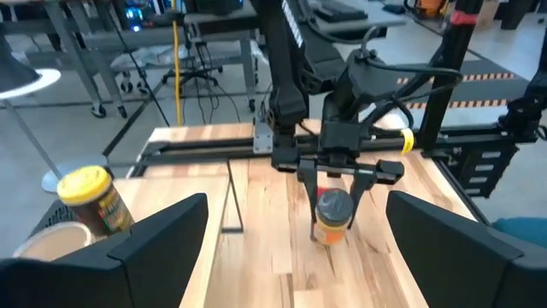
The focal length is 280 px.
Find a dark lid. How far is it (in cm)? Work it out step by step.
Position in the image: (335, 204)
Edge pixels: (329, 225), (341, 189)
Apparent size = √((341 - 329)² + (225 - 189)²) = 38 px
Real size ≈ 4.7 cm
Depth = focal length × real size / apparent size = 280 × 4.7 / 38 = 34.6 cm
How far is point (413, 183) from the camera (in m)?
0.622
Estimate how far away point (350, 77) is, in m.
0.363
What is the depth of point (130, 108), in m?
2.574
